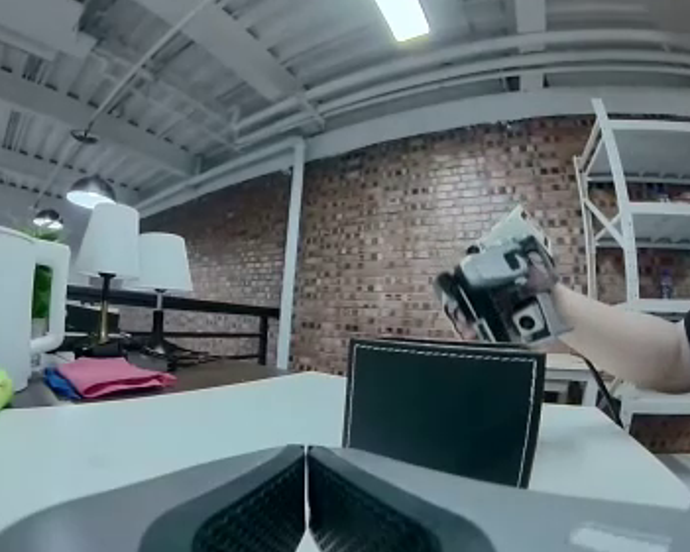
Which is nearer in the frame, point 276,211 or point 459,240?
point 459,240

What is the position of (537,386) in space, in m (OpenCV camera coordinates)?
(0.131, 0.071, 0.178)

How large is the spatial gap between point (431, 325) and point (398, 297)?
30.8cm

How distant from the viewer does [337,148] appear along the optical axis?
2622mm

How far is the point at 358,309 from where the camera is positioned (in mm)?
2255

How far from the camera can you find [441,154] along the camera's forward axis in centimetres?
218.3

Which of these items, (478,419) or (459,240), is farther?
(459,240)

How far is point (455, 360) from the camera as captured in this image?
0.210 m

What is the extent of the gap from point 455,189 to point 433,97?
2.894 ft

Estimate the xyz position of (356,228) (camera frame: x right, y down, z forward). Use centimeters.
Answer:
(9.8, -38.2, 239.8)

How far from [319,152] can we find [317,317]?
1545mm

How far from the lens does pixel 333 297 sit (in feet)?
7.743

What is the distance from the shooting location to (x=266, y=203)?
9.622 feet

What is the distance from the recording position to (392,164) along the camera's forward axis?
7.789 feet

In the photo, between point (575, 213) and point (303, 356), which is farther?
point (303, 356)

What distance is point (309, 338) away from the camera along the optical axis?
238.5 centimetres

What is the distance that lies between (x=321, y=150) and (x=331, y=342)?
176.7cm
